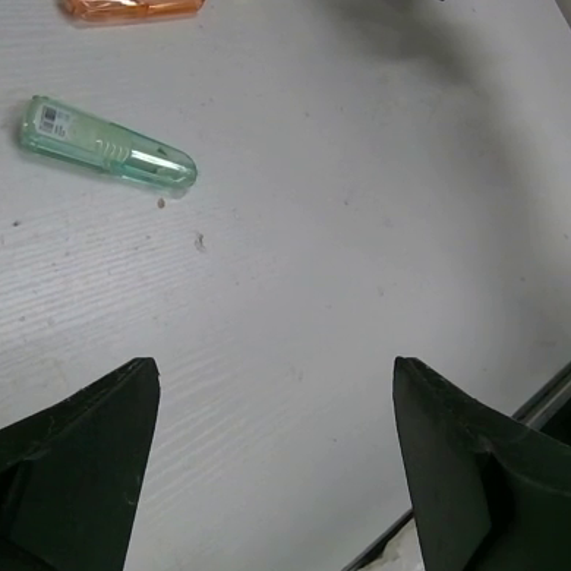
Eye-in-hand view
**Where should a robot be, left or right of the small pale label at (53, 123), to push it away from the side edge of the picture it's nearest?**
left

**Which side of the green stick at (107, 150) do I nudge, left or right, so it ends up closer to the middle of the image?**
left

